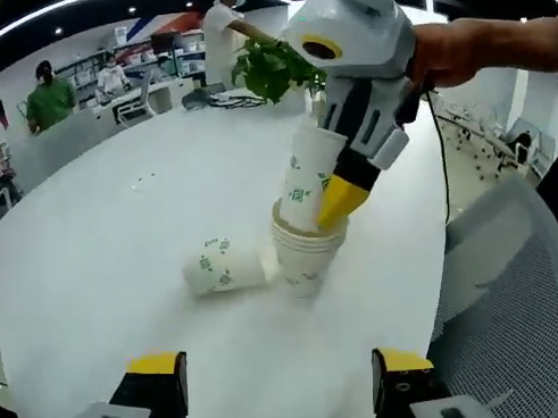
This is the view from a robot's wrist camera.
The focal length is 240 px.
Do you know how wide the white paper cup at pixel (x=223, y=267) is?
Measured across, the white paper cup at pixel (x=223, y=267) comes to 5.6 centimeters.
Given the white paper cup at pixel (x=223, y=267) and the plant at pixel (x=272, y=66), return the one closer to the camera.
Of the white paper cup at pixel (x=223, y=267) and the plant at pixel (x=272, y=66), the camera is closer to the white paper cup.
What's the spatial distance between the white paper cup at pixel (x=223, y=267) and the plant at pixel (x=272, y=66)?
The distance separating the white paper cup at pixel (x=223, y=267) and the plant at pixel (x=272, y=66) is roughly 70.4 centimeters.
